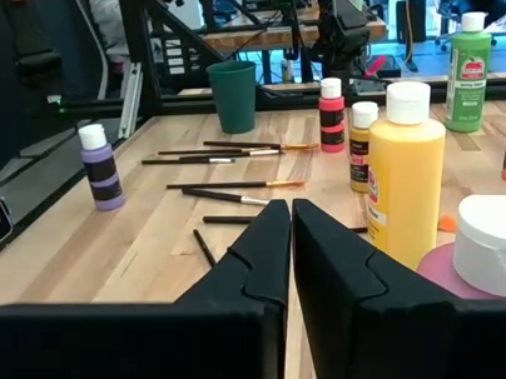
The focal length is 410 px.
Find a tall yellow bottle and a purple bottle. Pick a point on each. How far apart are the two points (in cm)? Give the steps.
Tall yellow bottle: at (406, 135), depth ≈ 25.9 cm
Purple bottle: at (98, 151), depth ≈ 45.7 cm
Difference in the image plane ≈ 27.4 cm
Depth difference = 45.7 − 25.9 = 19.8 cm
Total distance = √(difference in the image plane² + depth difference²) = √(27.4² + 19.8²) = 33.8 cm
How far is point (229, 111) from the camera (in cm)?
65.8
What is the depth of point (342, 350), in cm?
6.8
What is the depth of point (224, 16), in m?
2.063
